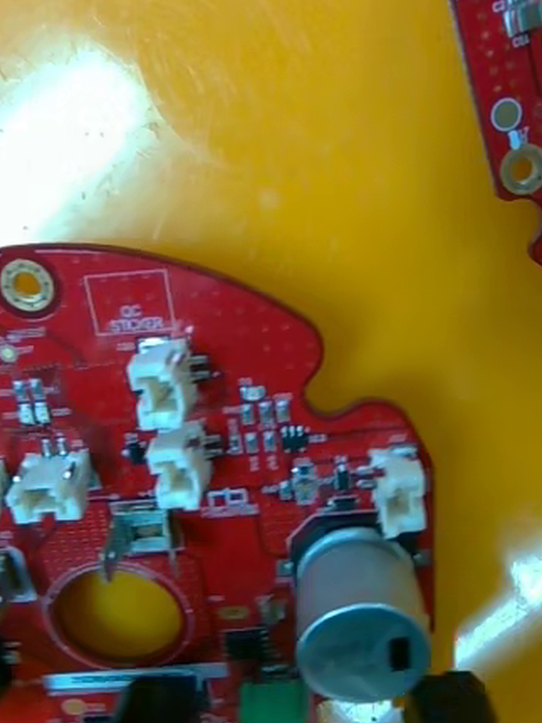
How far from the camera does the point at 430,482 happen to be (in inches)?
3.72

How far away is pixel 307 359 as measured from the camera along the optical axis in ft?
0.281

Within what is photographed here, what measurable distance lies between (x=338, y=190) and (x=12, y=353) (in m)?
0.047

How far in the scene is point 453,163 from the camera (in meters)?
0.088

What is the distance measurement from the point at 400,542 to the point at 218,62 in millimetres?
70

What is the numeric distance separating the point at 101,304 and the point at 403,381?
0.142ft

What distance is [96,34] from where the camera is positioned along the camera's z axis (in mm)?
86

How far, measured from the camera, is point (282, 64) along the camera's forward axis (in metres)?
0.086

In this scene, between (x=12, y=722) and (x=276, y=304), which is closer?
(x=276, y=304)

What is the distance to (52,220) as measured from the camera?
0.092 meters

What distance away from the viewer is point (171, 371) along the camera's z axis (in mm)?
81

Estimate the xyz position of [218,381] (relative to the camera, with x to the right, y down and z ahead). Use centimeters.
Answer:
(-0.7, 0.3, 8.7)

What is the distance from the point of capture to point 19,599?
99 millimetres

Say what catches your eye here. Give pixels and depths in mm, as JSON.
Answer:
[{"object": "round red circuit board", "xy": [190, 364], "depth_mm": 85}]

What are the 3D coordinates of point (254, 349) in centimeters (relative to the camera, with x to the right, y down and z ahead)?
(-0.2, -0.1, 8.5)

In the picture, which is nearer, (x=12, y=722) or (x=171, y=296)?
(x=171, y=296)

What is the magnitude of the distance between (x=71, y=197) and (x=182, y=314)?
24 millimetres

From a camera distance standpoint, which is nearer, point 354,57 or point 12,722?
point 354,57
